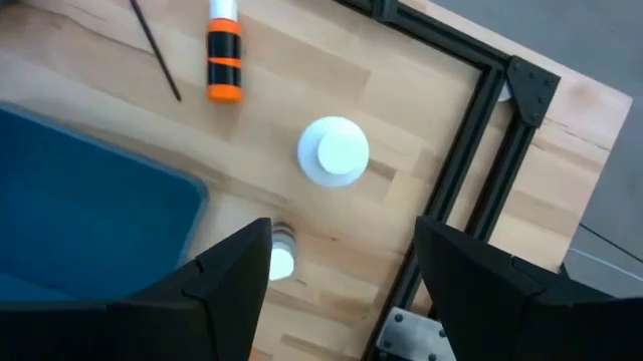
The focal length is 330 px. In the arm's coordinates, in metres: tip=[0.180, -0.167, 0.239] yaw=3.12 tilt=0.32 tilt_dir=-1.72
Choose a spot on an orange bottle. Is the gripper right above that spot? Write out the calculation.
Orange bottle: pixel (224, 30)
Going straight down, the gripper lands at: (320, 184)
Error right in the image ≈ -0.094 m
Error up in the image ≈ 0.150 m
Image right, in the arm's axes = (cos(yaw), sin(yaw)) = (cos(3.12), sin(3.12)) = (-1.000, 0.022)
Image up, in the arm's axes = (-sin(yaw), cos(yaw)) = (-0.022, -1.000)
Move = error right × image right + error up × image up = -0.094 × (-1.000, 0.022) + 0.150 × (-0.022, -1.000) = (0.091, -0.152) m
New position = tip + move = (0.180, -0.167) + (0.091, -0.152) = (0.271, -0.319) m
Distance to move = √(0.091² + (-0.152)²) = 0.177 m
Lined up (within 0.02 m)? 0.177 ≥ 0.02, so no
